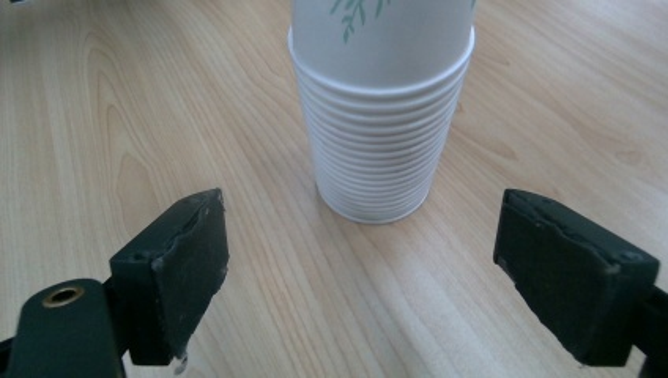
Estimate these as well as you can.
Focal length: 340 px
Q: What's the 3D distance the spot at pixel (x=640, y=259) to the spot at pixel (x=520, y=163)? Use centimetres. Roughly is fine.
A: 17 cm
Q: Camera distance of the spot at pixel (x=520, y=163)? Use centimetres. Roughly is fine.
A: 22 cm
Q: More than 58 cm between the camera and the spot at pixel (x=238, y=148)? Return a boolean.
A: false
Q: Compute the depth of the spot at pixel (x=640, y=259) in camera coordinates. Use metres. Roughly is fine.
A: 0.06 m
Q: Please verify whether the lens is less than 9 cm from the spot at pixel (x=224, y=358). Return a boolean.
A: false
